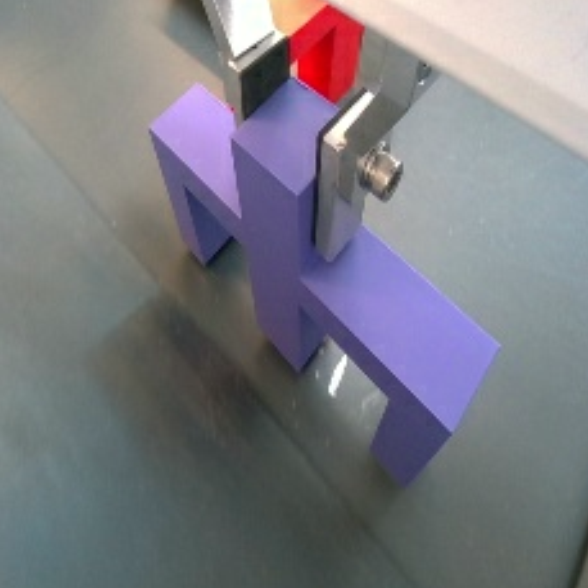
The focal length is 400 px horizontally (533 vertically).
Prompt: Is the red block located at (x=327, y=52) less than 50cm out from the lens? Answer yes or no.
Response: yes

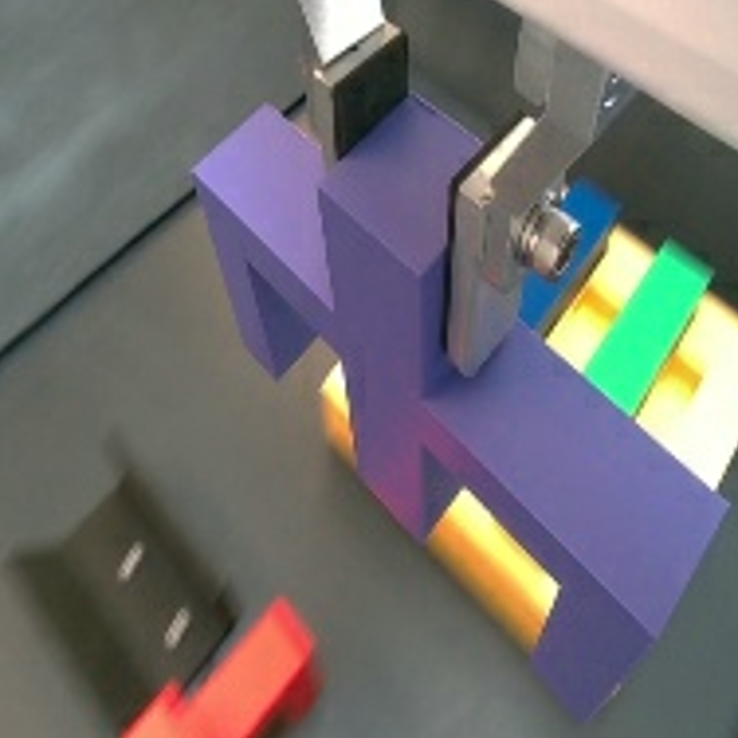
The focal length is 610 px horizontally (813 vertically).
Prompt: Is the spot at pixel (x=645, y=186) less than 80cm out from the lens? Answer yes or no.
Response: yes

